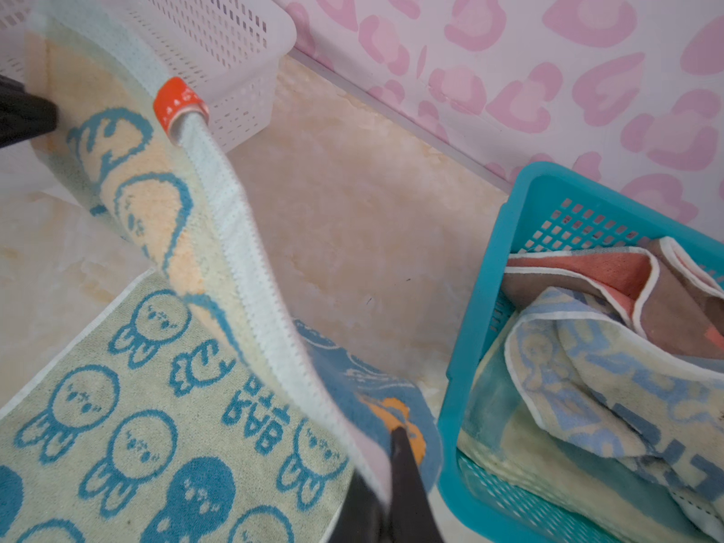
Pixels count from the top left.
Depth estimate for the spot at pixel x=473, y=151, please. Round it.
40 cm
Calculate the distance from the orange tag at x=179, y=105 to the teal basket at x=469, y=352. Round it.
19 cm
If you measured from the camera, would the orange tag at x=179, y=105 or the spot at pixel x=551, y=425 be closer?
the orange tag at x=179, y=105
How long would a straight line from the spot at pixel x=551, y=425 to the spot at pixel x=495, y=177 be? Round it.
29 cm
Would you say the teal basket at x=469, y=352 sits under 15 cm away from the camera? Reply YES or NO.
NO
